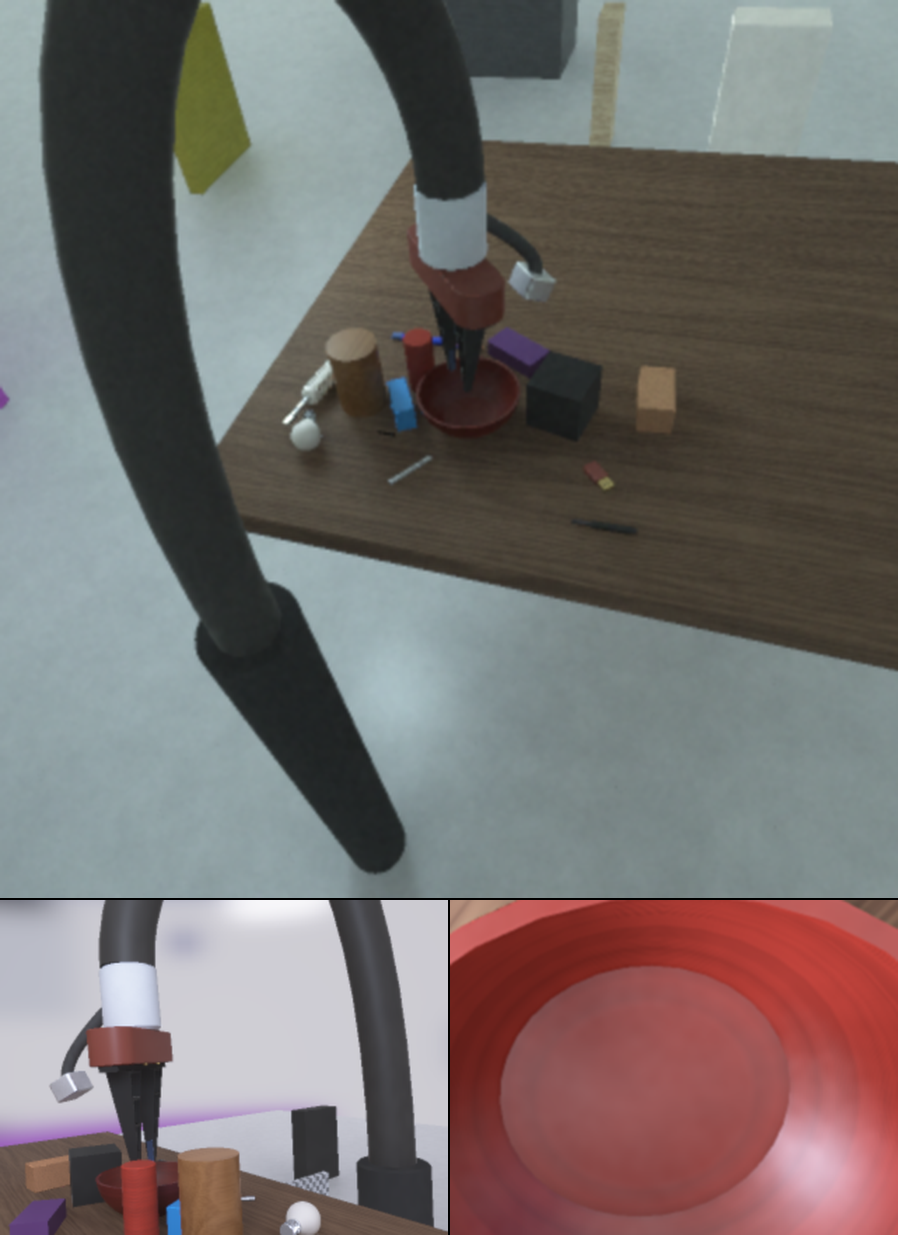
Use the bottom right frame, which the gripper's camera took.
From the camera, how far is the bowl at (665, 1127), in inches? 5.8
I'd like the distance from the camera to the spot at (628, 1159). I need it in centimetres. 14.9
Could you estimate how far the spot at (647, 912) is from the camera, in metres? 0.110
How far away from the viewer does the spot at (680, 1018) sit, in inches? 5.3
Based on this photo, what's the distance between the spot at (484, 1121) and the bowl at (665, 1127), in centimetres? 3.6
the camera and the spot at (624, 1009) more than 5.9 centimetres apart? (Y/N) Y
